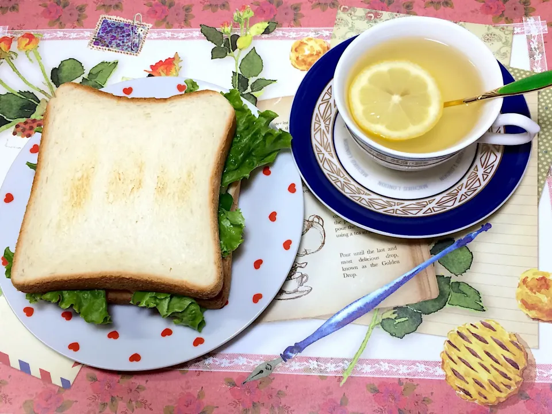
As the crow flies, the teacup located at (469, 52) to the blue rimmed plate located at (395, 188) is 90 mm.
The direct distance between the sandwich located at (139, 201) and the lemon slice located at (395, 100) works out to 162 mm.
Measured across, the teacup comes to 88 mm.
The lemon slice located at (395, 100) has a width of 55 mm.
